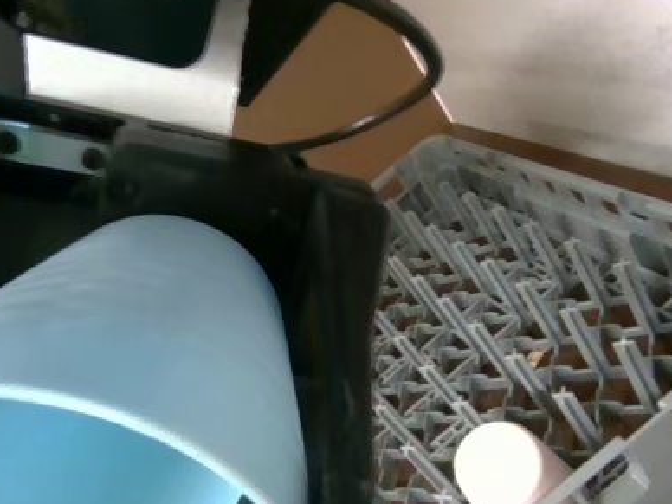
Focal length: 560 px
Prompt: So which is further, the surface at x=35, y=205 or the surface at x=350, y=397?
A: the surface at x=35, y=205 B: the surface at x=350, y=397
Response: A

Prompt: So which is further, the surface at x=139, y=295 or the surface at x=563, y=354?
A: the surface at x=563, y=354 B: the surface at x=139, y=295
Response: A

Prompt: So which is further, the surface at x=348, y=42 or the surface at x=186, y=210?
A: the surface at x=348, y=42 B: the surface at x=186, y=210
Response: A

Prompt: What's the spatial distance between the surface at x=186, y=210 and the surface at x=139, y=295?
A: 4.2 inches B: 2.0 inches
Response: B

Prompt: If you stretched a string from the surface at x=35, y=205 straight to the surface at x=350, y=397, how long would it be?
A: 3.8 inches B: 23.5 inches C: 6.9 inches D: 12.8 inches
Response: A

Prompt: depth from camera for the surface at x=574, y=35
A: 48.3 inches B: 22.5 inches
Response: B

